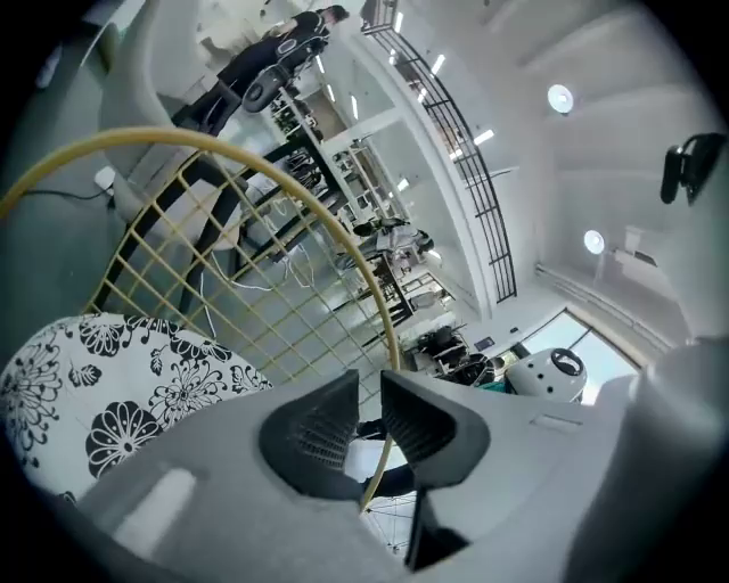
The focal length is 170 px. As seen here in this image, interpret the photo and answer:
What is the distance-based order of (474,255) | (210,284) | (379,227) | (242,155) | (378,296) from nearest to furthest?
(242,155), (378,296), (210,284), (379,227), (474,255)

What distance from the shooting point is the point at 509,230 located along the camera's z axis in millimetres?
3428

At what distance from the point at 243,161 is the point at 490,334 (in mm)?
4821

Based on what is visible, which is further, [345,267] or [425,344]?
[425,344]

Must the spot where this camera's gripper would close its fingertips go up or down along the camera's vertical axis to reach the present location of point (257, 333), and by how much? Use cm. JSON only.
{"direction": "down", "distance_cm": 18.3}

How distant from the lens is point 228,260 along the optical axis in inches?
29.81

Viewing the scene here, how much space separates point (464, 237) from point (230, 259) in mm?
3785

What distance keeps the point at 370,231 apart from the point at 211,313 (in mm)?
1955

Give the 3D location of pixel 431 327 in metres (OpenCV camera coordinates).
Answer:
(1.653, 1.008, 4.196)

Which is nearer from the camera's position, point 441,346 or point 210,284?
point 210,284

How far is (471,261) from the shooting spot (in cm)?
343.6

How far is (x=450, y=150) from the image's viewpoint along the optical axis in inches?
108.04

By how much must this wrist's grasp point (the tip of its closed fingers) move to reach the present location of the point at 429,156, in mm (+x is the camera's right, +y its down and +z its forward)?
(1148, -2464, 2475)

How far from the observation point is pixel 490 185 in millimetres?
2904

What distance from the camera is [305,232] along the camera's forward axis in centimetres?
103.4

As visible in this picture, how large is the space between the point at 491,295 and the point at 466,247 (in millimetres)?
1520

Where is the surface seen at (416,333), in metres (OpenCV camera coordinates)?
(1.274, 1.154, 4.237)

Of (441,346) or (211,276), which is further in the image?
(441,346)

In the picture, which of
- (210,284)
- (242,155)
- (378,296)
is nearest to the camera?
(242,155)

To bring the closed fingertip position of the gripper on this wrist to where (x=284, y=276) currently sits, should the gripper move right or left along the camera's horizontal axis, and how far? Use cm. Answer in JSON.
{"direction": "left", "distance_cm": 62.3}

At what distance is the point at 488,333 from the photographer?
3631 mm

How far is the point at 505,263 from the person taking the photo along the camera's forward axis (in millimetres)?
3672

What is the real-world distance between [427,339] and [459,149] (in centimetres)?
422.5

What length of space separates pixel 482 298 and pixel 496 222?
186.7cm

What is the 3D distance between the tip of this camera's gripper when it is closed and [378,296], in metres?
0.132

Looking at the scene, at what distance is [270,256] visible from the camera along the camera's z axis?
1.119 m

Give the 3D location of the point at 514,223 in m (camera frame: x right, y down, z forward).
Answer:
(3.677, -1.610, 3.359)
